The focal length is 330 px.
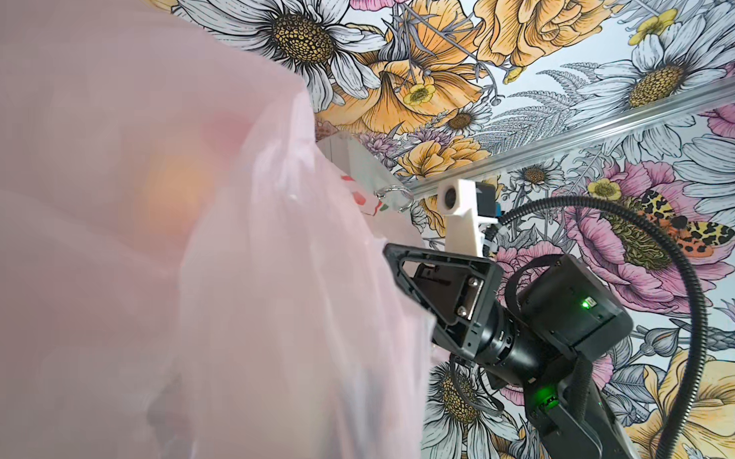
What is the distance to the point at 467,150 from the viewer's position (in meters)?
0.875

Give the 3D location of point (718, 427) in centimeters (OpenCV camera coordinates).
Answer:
(61.9, 32.3, 63.3)

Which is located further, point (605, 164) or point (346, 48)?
point (605, 164)

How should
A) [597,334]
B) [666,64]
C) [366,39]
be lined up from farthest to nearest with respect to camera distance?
[666,64], [366,39], [597,334]

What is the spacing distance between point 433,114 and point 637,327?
0.590 meters

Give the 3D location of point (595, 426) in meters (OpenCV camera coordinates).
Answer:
(0.191, 0.154, 0.298)

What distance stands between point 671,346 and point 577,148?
440 millimetres

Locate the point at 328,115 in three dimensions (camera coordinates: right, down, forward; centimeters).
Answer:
(-8.5, -22.9, 69.6)

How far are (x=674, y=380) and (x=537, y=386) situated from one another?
577 mm

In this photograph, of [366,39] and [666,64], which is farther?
[666,64]

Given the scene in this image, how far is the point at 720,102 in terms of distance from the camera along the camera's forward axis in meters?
0.728

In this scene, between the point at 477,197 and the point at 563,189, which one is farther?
the point at 563,189

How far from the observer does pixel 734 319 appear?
652 mm

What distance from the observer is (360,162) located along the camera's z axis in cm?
52.9

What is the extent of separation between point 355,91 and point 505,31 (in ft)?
0.921

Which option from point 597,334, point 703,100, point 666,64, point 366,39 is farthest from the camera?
point 703,100

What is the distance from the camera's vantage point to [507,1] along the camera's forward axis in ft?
1.662

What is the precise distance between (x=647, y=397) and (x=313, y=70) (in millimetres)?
862

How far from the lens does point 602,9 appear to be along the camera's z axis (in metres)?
0.538

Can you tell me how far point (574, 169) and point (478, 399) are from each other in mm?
574

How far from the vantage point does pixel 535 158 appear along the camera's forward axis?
0.881m

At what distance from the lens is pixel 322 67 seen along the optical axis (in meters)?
0.581

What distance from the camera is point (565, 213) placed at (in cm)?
82.6
